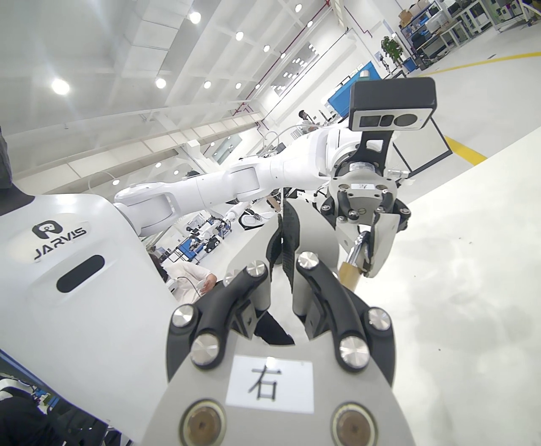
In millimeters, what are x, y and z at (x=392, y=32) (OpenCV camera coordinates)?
(3032, -4653, 4788)

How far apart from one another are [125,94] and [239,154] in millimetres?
3192

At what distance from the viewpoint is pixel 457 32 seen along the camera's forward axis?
4.120 meters

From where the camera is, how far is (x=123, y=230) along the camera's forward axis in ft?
1.193

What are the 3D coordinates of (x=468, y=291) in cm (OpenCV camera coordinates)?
(30.0, 11.8, 29.3)

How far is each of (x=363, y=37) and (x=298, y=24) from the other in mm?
1876

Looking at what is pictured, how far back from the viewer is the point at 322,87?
18.701 ft

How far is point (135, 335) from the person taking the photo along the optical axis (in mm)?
317

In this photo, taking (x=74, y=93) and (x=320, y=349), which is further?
(x=74, y=93)

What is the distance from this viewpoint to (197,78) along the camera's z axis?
453.3 cm

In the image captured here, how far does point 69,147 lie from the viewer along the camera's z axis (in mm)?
3340

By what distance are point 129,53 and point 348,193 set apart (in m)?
4.310

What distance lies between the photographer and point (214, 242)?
5717 mm

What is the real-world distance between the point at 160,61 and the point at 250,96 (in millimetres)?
3376

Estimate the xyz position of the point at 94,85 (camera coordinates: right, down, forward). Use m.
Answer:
(-2.827, -2.042, 2.902)

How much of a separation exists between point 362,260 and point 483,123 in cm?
267.5

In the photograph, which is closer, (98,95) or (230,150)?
(98,95)

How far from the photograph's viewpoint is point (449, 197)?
0.468m

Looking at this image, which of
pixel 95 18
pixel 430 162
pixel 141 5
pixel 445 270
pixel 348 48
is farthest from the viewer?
pixel 348 48

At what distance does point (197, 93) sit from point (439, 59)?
20.021ft

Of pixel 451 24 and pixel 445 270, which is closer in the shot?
pixel 445 270

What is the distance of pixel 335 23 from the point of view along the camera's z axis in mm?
5324

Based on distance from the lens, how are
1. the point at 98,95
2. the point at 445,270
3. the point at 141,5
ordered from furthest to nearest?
the point at 98,95
the point at 141,5
the point at 445,270
